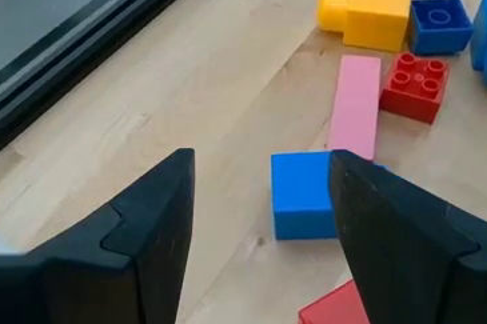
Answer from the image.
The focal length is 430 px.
Looking at the image, the blue cube at (302, 195) is positioned relative to the pink bar in this vertical direction: down.
Direction to move the gripper sideways, away from the blue cube at (302, 195): left.
